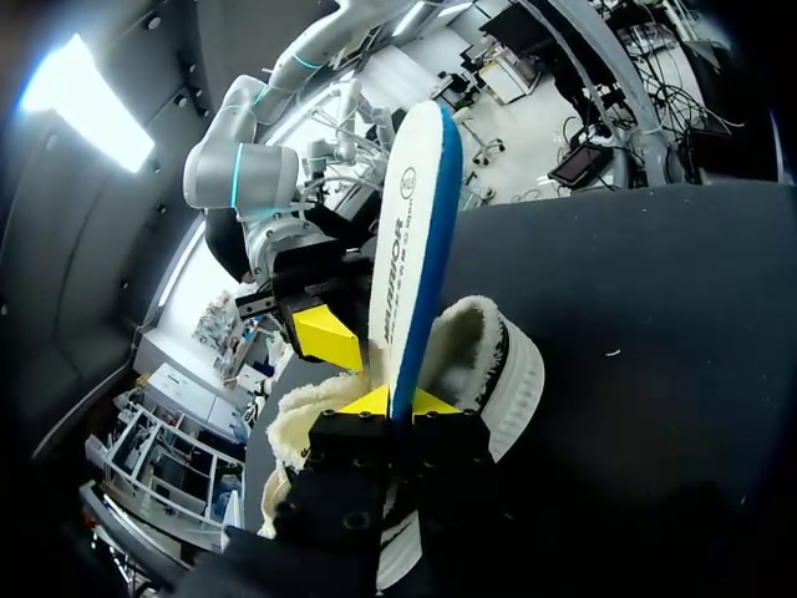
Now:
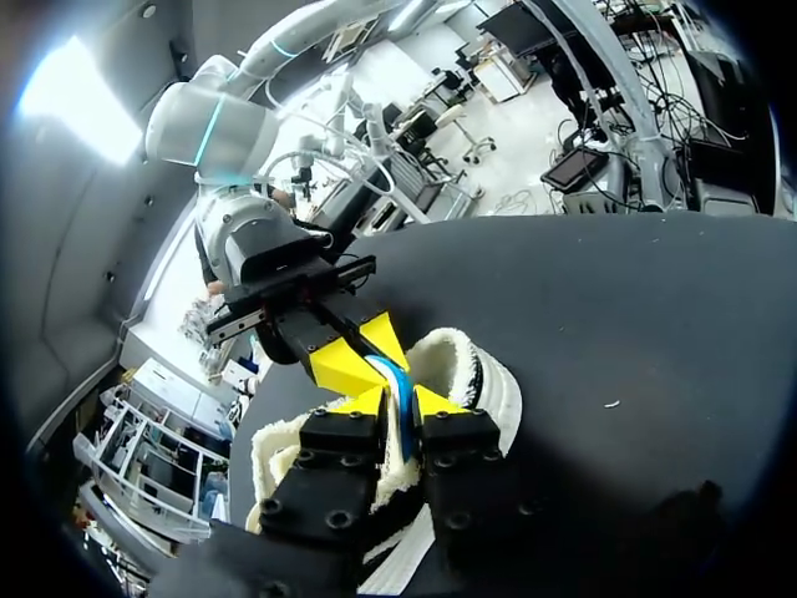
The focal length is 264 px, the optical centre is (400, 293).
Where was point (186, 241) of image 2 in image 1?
[199, 248]
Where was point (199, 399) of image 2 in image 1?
[214, 403]
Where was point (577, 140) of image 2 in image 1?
[582, 136]
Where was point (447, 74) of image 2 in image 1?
[453, 77]
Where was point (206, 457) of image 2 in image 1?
[220, 460]
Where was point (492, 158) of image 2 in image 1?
[501, 159]
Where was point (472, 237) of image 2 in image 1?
[482, 225]
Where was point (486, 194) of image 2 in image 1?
[496, 195]
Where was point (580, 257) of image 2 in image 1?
[579, 232]
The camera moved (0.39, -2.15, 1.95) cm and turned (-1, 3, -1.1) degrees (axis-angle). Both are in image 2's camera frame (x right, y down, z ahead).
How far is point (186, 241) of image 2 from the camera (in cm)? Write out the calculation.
Match in image 1: (199, 248)
Lens distortion: too large to triangulate
Depth ≈ 334.8 cm
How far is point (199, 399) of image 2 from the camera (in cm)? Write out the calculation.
Match in image 1: (214, 403)
Lens distortion: too large to triangulate
Depth ≈ 289.1 cm
